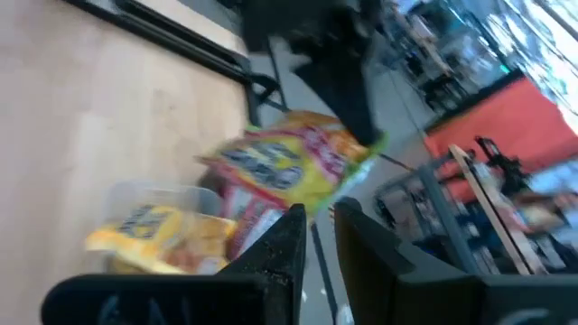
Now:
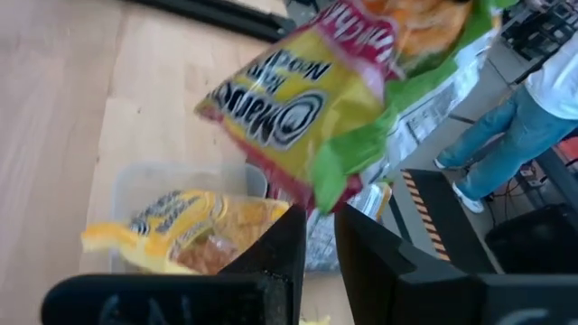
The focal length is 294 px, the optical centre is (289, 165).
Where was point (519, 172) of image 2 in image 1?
[415, 205]
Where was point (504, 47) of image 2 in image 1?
[418, 97]
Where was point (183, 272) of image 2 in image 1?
[167, 269]
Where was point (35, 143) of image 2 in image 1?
[14, 149]
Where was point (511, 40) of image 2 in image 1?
[424, 93]
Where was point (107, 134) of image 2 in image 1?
[81, 146]
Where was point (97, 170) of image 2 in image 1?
[71, 179]
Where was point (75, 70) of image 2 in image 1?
[53, 83]
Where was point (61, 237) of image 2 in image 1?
[37, 237]
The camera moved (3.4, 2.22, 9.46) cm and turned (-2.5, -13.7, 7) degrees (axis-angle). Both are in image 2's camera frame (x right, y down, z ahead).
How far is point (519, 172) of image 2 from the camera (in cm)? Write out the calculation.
In image 1: (415, 205)
Lens distortion: small
With the camera's turn undone = (415, 205) rotated by (2.5, 13.7, -7) degrees = (513, 174)
Shift in x = 513 - 519 = -6 px, too small to triangulate
Estimated depth ~ 232.4 cm
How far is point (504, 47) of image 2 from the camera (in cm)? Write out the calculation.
In image 1: (418, 97)
Lens distortion: small
With the camera's turn undone = (418, 97) rotated by (2.5, 13.7, -7) degrees = (504, 49)
Shift in y = 49 - 47 = 2 px, too small to triangulate
Estimated depth ~ 466.6 cm
